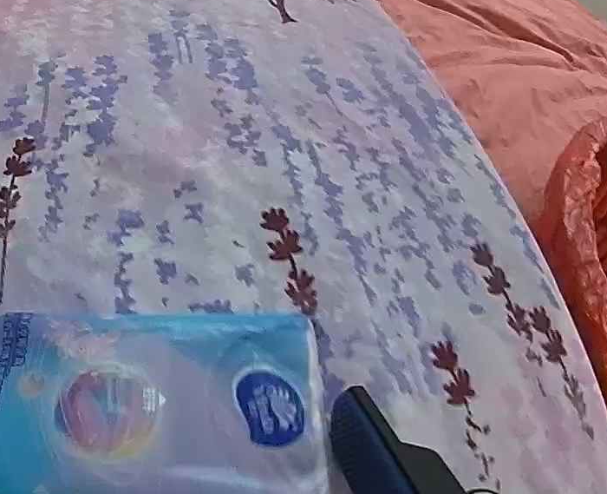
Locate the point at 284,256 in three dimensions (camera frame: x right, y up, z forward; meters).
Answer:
(-0.005, -0.003, 0.152)

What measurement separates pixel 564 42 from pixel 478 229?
1004 mm

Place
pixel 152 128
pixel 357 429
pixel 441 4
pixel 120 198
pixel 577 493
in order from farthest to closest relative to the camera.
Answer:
pixel 441 4
pixel 152 128
pixel 120 198
pixel 577 493
pixel 357 429

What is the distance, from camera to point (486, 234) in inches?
6.88

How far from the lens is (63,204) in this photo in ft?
0.488

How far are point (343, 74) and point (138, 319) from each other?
0.502 feet

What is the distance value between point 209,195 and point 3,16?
16.2cm

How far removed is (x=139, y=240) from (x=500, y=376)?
0.110 meters

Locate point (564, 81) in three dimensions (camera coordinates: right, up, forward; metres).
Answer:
(0.468, 0.278, 0.824)

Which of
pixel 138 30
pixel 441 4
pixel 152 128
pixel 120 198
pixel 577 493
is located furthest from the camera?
pixel 441 4

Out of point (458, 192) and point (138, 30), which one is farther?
point (138, 30)

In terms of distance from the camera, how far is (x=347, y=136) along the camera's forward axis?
193 mm

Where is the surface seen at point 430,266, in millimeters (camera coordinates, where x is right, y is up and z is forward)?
(39, -6, 161)

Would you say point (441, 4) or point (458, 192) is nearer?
point (458, 192)

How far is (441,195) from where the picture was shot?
0.599ft

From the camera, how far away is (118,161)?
0.164m

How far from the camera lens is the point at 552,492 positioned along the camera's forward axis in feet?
0.401

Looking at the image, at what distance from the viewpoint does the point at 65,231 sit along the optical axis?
0.143 m

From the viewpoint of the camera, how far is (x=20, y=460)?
82 millimetres

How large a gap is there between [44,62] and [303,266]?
14.0 cm

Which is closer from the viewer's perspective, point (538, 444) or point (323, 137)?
point (538, 444)

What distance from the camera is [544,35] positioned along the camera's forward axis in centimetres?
94.3

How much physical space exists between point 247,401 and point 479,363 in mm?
74
